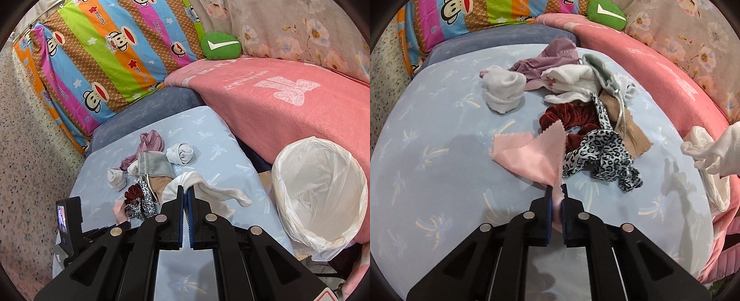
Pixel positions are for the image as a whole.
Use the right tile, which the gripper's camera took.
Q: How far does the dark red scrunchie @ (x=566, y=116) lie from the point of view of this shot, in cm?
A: Its depth is about 15.0 centimetres.
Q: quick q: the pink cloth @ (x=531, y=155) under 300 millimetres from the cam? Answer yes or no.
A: Yes
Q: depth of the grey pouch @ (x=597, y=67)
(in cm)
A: It's 13.9 centimetres away.
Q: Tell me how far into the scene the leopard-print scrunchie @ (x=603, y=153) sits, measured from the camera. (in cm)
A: Depth: 12.2 centimetres.
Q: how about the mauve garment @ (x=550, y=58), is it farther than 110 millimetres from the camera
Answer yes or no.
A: Yes
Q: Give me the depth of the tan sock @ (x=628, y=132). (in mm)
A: About 152 millimetres from the camera.
